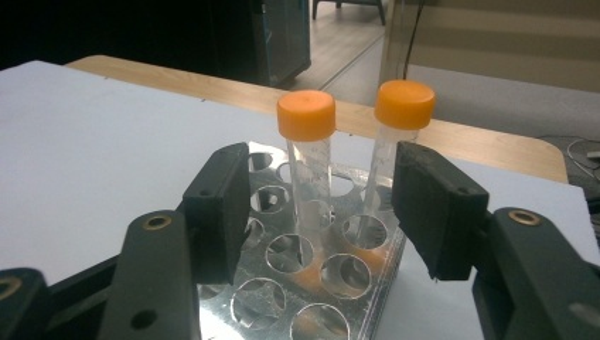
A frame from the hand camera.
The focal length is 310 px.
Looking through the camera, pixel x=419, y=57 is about 1318 millimetres away.
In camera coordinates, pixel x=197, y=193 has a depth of 75 millimetres.
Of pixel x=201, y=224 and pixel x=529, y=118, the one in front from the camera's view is pixel x=201, y=224.
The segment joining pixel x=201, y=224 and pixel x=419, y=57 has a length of 1443 millimetres.
